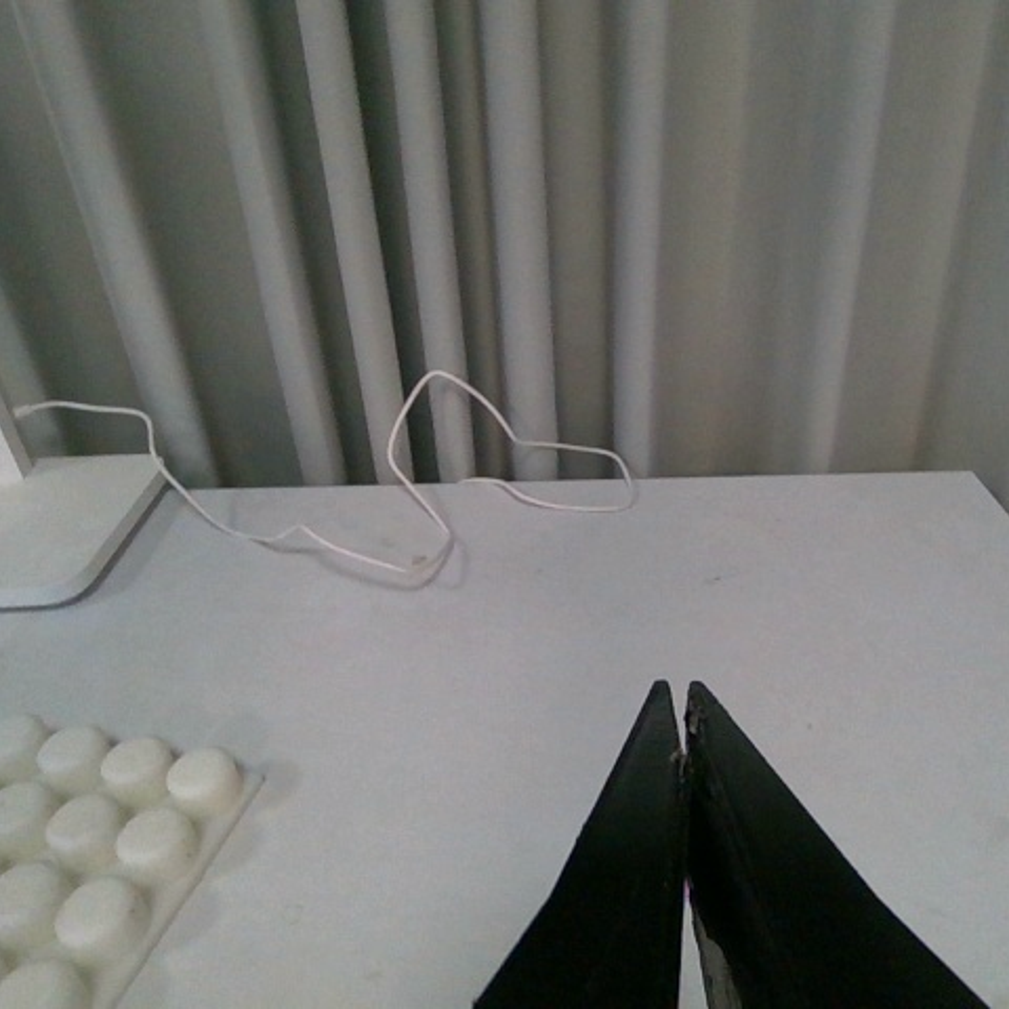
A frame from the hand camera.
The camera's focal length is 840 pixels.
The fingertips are 226mm off the tabletop.
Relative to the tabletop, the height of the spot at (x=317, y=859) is 0mm.
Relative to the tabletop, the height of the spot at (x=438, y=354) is 92mm.
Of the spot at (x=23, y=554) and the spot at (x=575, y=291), the spot at (x=575, y=291) is higher.
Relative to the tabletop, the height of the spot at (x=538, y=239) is 166mm.
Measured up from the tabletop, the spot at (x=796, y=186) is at 190mm.
